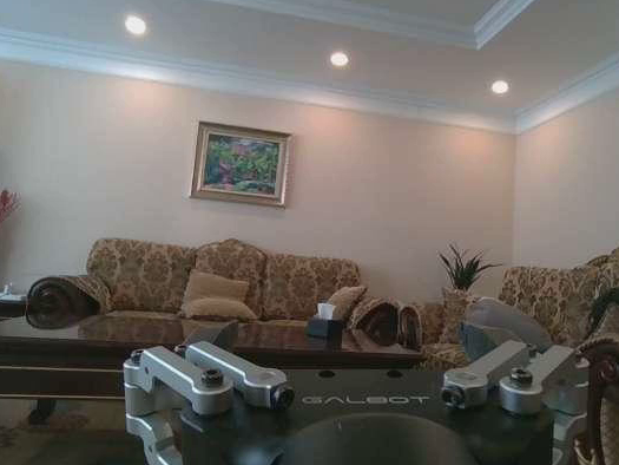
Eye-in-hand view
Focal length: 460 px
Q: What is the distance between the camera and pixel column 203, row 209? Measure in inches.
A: I'd estimate 150.0 in.
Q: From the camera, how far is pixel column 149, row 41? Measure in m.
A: That's 3.591 m.
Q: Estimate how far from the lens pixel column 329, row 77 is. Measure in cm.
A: Estimated at 396.0 cm.
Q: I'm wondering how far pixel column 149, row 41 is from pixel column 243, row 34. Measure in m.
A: Straight line: 0.793 m.
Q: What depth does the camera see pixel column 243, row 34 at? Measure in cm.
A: 337.4 cm or so.
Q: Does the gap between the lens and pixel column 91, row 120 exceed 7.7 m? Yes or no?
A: no
